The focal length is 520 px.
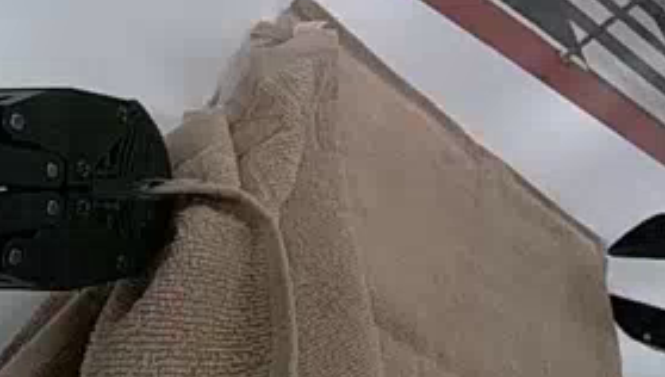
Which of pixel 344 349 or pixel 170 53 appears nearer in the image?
pixel 344 349

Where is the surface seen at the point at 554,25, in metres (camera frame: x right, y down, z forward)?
(1.517, -1.118, 3.476)

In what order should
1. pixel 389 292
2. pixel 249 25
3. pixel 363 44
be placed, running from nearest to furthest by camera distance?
pixel 389 292 → pixel 249 25 → pixel 363 44

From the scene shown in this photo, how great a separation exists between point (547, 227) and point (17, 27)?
0.37m

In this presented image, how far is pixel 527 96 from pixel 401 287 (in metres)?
0.32

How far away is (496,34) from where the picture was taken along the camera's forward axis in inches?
111.43

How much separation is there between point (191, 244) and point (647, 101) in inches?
178.89

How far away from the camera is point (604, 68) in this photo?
12.109 feet

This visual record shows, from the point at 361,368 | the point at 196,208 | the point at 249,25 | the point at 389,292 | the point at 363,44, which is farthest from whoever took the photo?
the point at 363,44

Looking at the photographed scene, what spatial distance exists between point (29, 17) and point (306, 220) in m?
0.16

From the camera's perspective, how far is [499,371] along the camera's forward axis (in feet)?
0.96

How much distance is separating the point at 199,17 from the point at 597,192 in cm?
40.4

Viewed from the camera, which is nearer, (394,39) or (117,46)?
(117,46)

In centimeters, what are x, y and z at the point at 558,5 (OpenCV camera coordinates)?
(168.3, -135.6, 377.2)

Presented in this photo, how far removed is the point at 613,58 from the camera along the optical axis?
13.068ft

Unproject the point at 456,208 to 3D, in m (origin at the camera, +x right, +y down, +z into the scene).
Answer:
(0.084, 0.014, 0.349)

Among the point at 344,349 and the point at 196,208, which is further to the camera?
the point at 344,349

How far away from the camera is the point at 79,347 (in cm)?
17.6

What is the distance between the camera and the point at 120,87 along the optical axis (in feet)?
0.84

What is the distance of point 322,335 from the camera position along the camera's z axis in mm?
234

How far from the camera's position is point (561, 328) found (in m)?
0.35

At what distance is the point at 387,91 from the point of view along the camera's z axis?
14.74 inches

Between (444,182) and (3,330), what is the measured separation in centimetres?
26.7
